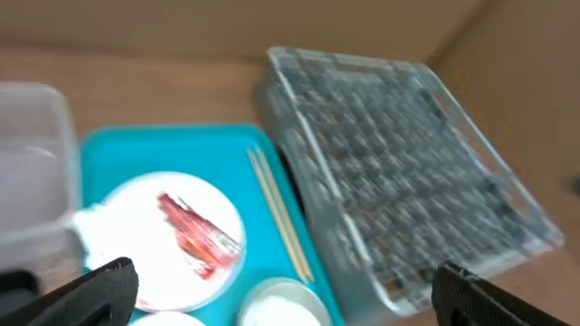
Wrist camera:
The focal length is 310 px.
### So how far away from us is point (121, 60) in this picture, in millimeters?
565 mm.

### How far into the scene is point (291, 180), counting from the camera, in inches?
21.4 in.

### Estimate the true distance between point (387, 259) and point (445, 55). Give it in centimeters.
74.6 cm.

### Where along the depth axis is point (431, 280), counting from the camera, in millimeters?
534 mm.

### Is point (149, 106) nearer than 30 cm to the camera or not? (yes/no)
No.

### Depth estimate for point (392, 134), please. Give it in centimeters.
71.3 cm.

